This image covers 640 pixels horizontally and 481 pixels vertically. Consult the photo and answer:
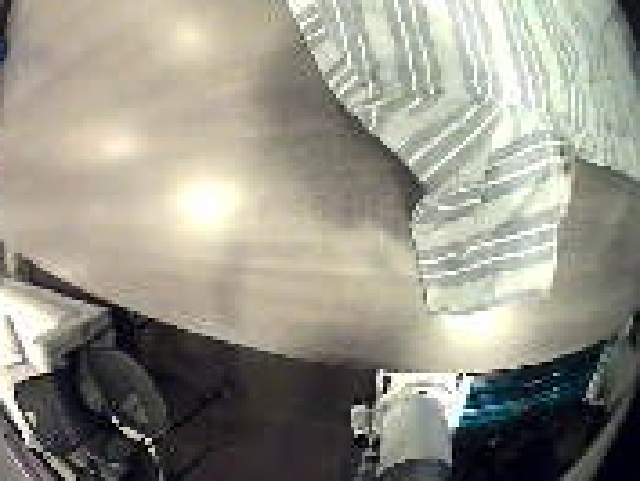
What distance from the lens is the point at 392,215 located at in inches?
9.68

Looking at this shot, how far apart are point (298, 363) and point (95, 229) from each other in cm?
114.1

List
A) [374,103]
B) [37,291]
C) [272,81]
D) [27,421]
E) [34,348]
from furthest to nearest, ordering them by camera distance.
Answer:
[37,291], [34,348], [27,421], [272,81], [374,103]

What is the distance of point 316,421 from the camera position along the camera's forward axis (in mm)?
1325

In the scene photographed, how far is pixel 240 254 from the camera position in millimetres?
275

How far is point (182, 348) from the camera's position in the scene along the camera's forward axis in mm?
1360

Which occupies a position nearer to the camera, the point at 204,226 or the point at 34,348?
the point at 204,226

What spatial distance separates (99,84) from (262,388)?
1.471 metres

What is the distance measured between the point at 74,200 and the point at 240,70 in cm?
34.0

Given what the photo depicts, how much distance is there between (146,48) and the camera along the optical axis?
230mm

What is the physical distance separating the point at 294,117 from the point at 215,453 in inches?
84.39

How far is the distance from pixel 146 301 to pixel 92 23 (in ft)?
1.452

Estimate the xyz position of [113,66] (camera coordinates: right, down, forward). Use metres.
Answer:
(-0.247, -0.237, 0.239)

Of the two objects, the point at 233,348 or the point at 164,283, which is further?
the point at 233,348

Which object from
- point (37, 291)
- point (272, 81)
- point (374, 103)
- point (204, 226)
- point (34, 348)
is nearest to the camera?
point (374, 103)

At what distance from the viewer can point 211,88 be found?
23.6 centimetres

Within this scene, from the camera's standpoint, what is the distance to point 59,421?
0.703 meters

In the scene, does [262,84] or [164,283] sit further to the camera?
[164,283]

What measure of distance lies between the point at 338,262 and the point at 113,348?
41.64 inches

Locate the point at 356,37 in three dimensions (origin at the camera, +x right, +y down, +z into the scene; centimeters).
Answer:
(4.8, -16.9, 21.2)

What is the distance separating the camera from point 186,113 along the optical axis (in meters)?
0.246

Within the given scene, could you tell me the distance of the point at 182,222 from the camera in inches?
10.94

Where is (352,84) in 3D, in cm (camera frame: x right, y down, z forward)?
(3.6, -12.5, 21.6)
